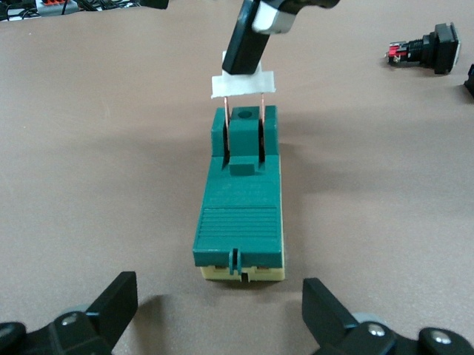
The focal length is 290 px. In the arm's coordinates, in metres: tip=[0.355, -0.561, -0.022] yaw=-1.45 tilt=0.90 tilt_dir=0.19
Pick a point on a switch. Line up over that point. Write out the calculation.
Switch: at (241, 214)
Spot straight below the gripper: (221, 289)
Offset right in the image ~ 0.016 m
Offset up in the image ~ 0.018 m
Image right, in the arm's axes = (cos(yaw), sin(yaw)) = (cos(-1.45), sin(-1.45)) = (0.121, -0.993)
Image up, in the arm's axes = (-sin(yaw), cos(yaw)) = (0.993, 0.121)
Move = offset right * image right + offset up * image up = 0.016 * (0.121, -0.993) + 0.018 * (0.993, 0.121) = (0.020, -0.014) m
New position = tip + move = (0.355, -0.561) + (0.020, -0.014) = (0.375, -0.575) m
Distance to move = sqrt(0.020**2 + (-0.014)**2) = 0.024 m
Already lined up (within 0.02 m)? 0.024 >= 0.02, so no
